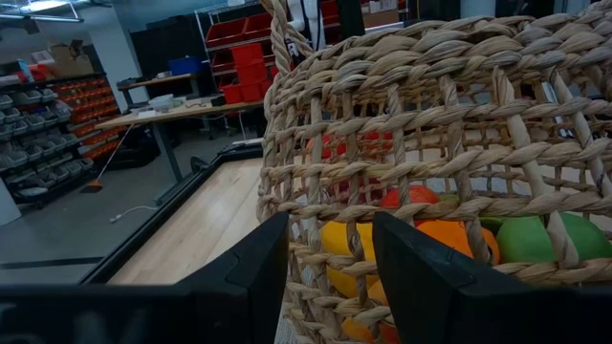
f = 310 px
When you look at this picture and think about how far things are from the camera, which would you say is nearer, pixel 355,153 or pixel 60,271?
pixel 355,153
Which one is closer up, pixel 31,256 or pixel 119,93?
pixel 31,256
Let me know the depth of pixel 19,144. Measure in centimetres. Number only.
344
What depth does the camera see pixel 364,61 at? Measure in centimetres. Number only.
15
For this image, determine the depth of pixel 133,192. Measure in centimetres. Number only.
332
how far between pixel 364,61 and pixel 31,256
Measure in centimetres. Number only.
320
